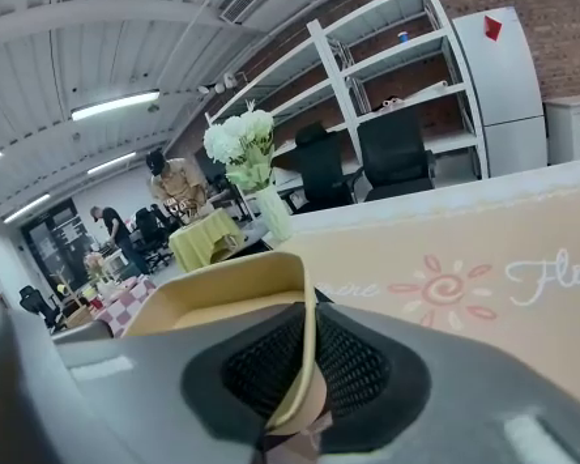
the depth at point column 414, row 191?
A) 1.11 m B) 0.49 m C) 0.33 m D) 0.74 m
A) 1.11 m

the depth at point column 472, row 254?
A) 0.18 m B) 0.13 m C) 0.25 m D) 0.35 m
A) 0.18 m

i need the depth for point column 207, row 103
A) 5.59 m B) 3.35 m C) 2.01 m
B) 3.35 m

Please tell me the depth of point column 362, row 128 as seen from the camera.
A) 0.70 m B) 0.19 m C) 1.36 m D) 0.36 m
C) 1.36 m

depth of point column 214, row 49 relative to point column 361, row 161, how much more
A) 0.58 m B) 0.16 m C) 0.30 m
A) 0.58 m

